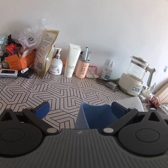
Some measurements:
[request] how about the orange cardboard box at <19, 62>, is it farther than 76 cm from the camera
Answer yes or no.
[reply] No.
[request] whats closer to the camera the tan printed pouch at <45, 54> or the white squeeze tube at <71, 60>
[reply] The tan printed pouch.
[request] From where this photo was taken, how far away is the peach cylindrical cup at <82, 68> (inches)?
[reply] 21 in.
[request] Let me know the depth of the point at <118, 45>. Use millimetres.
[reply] 612 mm.
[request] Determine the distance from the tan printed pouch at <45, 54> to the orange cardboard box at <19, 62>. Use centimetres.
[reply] 13 cm.
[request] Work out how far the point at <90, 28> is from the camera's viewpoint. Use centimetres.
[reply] 54 cm.
